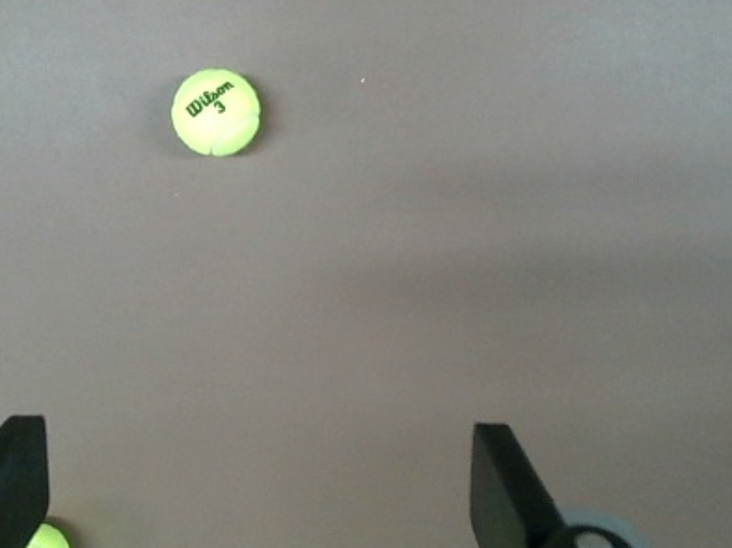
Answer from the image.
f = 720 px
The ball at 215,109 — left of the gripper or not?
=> yes
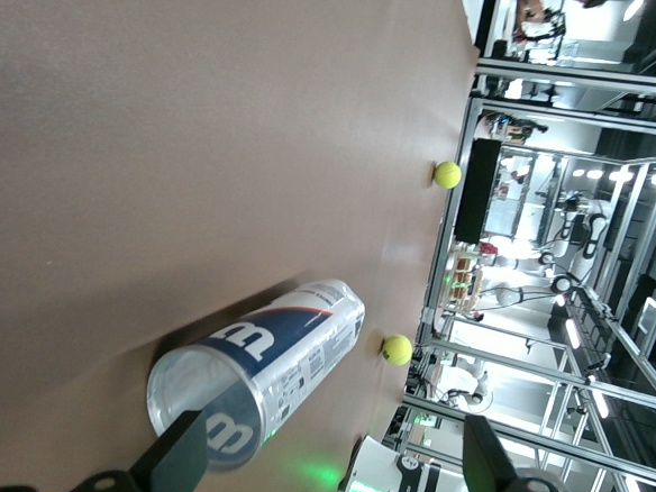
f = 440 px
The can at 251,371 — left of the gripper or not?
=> yes
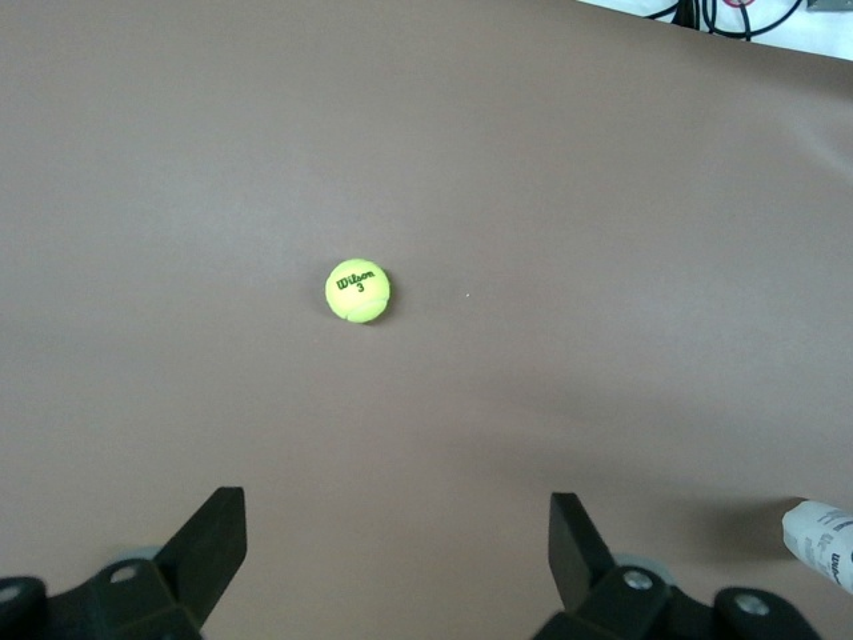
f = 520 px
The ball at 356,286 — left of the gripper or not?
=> yes
